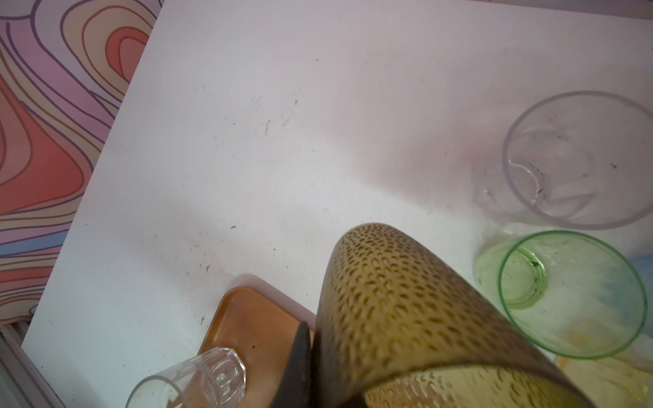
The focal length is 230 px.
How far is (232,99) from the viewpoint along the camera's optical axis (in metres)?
0.343

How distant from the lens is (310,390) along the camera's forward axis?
0.206ft

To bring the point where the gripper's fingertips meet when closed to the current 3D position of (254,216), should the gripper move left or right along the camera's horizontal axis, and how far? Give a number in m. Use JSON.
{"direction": "left", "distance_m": 0.078}

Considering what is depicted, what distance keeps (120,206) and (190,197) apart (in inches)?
5.72

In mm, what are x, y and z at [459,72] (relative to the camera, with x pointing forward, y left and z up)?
(254, -163, 137)

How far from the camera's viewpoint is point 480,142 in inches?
9.41

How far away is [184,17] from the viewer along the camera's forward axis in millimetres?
401

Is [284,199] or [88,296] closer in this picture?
[284,199]

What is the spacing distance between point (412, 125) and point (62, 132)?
1.909 ft

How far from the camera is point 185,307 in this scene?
12.49 inches

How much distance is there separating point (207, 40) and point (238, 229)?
0.300 m

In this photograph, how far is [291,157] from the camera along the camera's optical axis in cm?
30.1

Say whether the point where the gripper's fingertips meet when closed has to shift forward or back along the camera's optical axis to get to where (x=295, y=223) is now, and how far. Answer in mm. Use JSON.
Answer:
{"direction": "forward", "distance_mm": 192}

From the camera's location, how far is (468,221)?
232 mm

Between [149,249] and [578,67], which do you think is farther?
[149,249]

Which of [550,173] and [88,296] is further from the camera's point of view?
[88,296]

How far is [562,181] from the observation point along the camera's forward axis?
0.215 m

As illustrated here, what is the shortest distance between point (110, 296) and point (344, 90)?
0.457 metres

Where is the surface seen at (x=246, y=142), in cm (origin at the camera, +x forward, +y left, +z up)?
(32.5, 9.6, 8.0)

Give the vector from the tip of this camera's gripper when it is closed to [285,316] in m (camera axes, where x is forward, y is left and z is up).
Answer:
(0.176, 0.032, -0.075)

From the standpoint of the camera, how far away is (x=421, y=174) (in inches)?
9.91

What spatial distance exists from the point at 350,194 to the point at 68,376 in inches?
20.61

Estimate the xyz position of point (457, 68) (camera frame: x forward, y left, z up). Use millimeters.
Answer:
(256, -162, 142)

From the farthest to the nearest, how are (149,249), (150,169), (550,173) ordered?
(150,169), (149,249), (550,173)

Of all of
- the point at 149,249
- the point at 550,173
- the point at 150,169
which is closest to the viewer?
the point at 550,173

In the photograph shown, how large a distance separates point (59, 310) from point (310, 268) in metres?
0.460

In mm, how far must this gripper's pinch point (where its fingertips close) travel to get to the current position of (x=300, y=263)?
185
